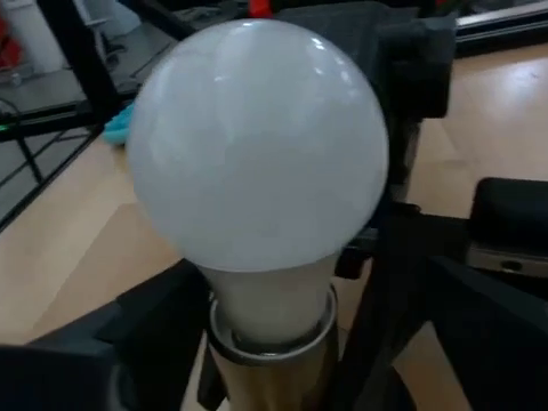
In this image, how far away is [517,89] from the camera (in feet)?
1.163

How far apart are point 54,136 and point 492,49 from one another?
62.1 centimetres

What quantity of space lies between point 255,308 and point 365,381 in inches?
2.30

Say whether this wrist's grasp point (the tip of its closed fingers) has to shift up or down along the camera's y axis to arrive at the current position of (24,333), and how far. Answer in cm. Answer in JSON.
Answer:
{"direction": "down", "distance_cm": 6.6}

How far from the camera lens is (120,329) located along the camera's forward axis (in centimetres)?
6.4

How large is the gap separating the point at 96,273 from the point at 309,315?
0.236 m

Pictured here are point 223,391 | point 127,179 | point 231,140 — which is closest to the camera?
point 231,140

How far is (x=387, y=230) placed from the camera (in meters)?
0.133

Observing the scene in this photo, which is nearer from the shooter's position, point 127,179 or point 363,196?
point 363,196

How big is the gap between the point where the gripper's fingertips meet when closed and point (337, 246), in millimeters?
39

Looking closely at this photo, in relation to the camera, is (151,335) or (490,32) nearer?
(151,335)

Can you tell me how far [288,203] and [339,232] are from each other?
0.012m

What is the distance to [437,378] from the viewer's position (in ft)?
0.537

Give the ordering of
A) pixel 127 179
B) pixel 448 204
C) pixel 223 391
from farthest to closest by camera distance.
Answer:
pixel 127 179
pixel 448 204
pixel 223 391

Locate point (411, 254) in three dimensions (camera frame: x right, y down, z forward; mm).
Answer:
(49, 17, 130)

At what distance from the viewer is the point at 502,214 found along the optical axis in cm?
12.2

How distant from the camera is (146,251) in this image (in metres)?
0.284

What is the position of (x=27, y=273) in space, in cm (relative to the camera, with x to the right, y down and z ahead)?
(-19.6, 5.4, 29.7)

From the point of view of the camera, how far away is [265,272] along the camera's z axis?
0.229 ft

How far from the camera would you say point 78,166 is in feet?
1.452

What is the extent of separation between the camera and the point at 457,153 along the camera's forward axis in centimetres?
29.5

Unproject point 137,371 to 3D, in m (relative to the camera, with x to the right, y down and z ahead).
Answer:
(-0.024, 0.030, 0.066)

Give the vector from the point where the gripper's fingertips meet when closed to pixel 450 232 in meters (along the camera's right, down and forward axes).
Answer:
(0.049, -0.009, 0.020)

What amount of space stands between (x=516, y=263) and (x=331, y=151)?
10.8cm

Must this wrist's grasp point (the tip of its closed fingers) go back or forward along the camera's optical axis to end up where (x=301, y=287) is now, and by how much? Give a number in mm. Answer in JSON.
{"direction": "back", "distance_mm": 30}

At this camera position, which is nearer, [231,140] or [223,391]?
[231,140]

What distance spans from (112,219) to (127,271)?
0.078m
